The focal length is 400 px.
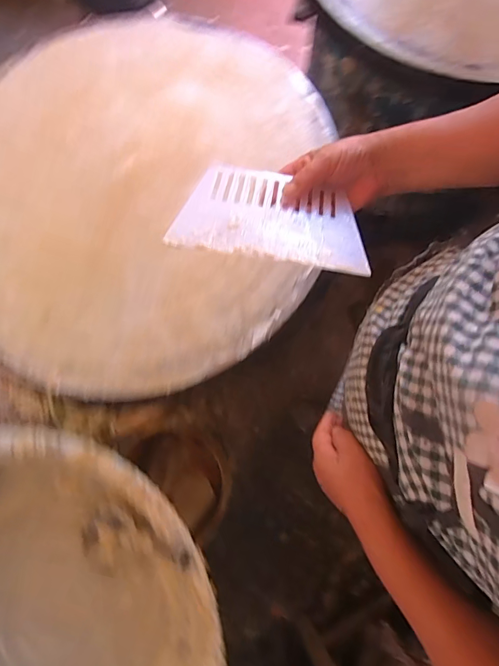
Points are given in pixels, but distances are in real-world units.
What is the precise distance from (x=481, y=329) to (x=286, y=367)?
1.000 m

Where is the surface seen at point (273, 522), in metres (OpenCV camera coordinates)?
(0.066, 0.528, 1.171)

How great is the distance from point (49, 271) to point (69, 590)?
69.2 centimetres

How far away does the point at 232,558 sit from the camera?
3.661ft

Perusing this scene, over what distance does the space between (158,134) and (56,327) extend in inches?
12.76

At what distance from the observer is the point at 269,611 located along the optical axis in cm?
108.1

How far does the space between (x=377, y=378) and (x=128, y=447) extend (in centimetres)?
76.7

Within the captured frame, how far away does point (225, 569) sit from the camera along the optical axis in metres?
1.097

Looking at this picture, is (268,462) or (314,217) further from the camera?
(268,462)

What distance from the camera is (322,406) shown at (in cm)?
122.3

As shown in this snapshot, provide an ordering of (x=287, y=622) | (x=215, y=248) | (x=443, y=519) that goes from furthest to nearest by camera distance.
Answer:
1. (x=287, y=622)
2. (x=215, y=248)
3. (x=443, y=519)

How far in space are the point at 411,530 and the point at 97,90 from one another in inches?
27.70

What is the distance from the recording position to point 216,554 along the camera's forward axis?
110.8 cm

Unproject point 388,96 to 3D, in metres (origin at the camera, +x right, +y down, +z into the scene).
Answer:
(0.262, -0.449, 0.722)

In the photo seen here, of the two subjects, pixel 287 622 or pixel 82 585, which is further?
pixel 287 622

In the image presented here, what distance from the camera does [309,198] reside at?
15.66 inches

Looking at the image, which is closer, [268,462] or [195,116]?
[195,116]

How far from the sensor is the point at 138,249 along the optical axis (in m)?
0.556

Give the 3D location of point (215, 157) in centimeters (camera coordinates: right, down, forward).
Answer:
(-5.2, -26.6, 57.6)

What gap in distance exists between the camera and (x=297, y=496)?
119.6cm

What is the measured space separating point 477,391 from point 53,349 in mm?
505

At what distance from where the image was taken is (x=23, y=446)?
0.534 meters

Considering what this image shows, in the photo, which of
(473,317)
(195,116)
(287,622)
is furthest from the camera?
(287,622)
